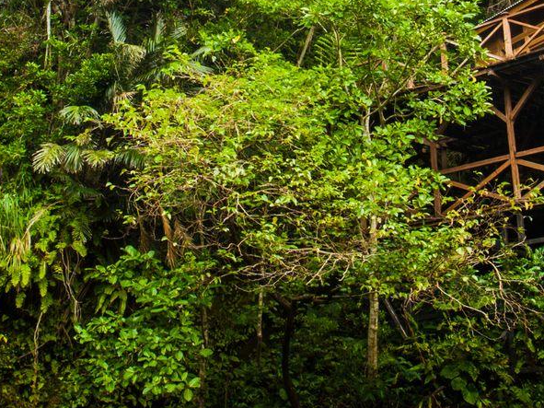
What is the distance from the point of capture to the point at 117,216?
42.2ft

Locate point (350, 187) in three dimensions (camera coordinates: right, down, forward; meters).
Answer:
(0.97, -0.20, 10.05)

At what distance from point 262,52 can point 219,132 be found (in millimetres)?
3291

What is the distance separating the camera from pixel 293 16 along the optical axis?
47.0ft

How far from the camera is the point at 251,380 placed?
1197 cm

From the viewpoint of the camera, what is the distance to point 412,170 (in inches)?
410

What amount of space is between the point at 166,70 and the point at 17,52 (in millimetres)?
4841

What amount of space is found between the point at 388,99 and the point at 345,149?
5.25ft

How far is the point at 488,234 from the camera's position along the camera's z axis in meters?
10.5

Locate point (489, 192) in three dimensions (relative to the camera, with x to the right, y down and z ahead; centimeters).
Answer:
(297, -15, 1107)

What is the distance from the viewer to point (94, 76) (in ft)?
44.1

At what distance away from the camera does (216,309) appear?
12.5 meters

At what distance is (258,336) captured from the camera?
40.5ft

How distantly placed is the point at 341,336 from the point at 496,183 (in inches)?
219

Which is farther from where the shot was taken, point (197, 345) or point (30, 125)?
point (30, 125)

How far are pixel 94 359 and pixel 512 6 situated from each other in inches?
483

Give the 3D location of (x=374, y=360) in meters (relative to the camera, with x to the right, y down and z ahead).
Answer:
(1.40, 2.16, 11.03)

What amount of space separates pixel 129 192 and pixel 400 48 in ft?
15.6

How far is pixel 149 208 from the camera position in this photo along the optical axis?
12.1 m
